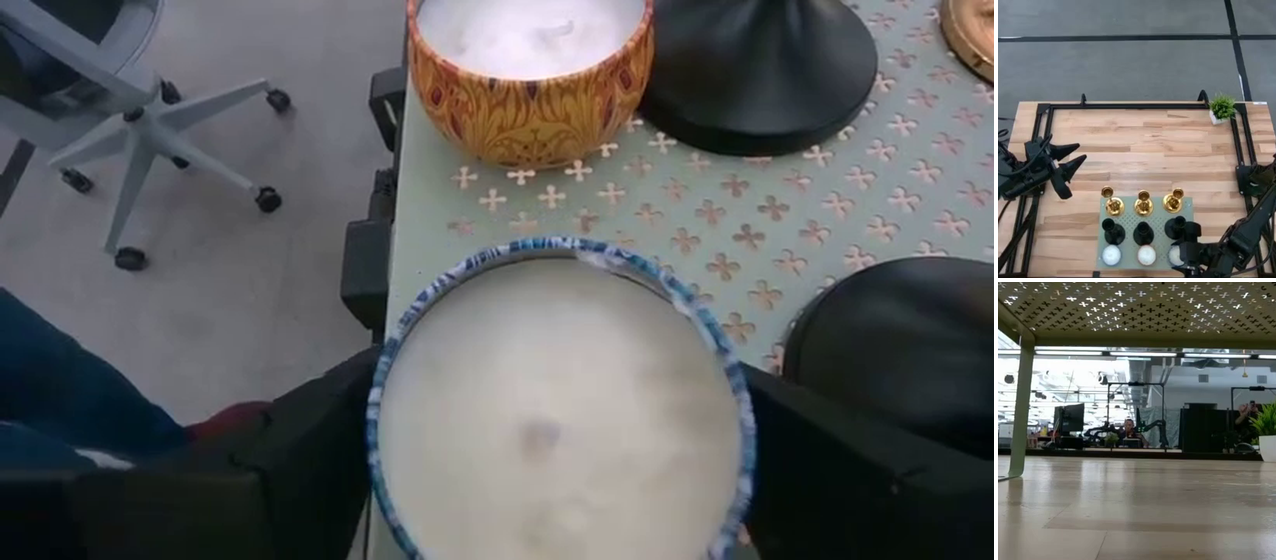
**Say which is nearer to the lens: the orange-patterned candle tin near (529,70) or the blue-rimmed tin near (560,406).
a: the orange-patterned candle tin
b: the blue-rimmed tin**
b: the blue-rimmed tin

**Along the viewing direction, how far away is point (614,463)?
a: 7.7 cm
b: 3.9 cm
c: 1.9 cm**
a: 7.7 cm

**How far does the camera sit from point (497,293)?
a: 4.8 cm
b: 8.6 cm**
b: 8.6 cm

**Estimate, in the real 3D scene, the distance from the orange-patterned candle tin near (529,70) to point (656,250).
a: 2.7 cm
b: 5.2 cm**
b: 5.2 cm

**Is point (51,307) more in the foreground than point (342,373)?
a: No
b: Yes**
a: No

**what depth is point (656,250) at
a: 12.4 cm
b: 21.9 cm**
a: 12.4 cm

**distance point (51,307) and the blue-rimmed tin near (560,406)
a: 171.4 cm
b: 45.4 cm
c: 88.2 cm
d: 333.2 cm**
a: 171.4 cm

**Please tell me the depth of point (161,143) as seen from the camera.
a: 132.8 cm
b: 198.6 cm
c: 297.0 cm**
a: 132.8 cm

